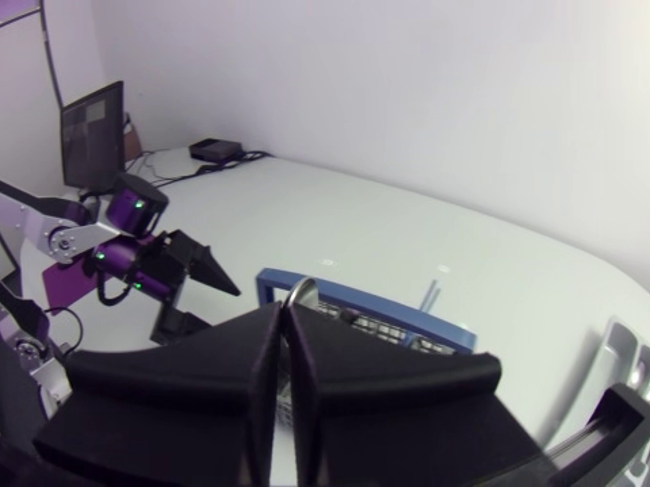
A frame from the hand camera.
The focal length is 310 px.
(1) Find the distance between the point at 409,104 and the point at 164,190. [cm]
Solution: about 84.7 cm
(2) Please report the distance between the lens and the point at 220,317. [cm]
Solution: about 51.3 cm
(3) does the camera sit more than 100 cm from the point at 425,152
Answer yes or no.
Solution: no
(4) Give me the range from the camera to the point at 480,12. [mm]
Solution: about 474 mm
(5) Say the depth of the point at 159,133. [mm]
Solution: about 1648 mm
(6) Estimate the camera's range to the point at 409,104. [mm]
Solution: about 720 mm
